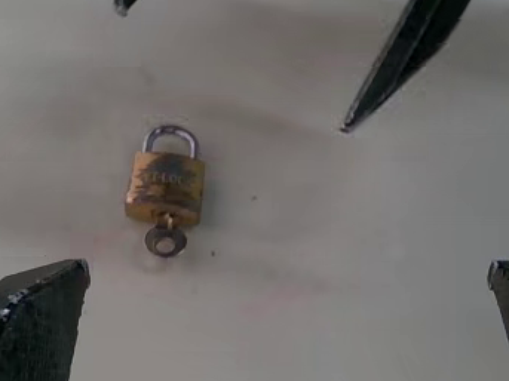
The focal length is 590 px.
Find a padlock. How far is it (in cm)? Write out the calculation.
Position in the image: (165, 194)
Edge pixels: (130, 183), (200, 197)
Apparent size = √((200 - 130)² + (197 - 183)²) = 71 px
Real size ≈ 2.2 cm
Distance = focal length · real size / apparent size = 590 · 2.2 / 71 = 18.3 cm
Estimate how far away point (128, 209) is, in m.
0.18
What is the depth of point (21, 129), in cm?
19.3
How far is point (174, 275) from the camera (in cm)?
16.8
